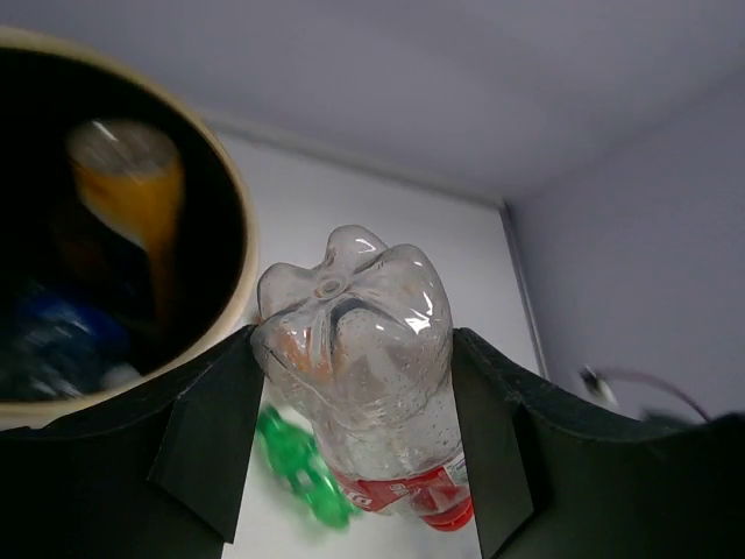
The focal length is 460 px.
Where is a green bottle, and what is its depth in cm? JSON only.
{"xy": [291, 451], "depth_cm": 50.0}
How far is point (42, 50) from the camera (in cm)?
26.3
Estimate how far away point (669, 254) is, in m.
0.750
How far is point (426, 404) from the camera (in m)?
0.141
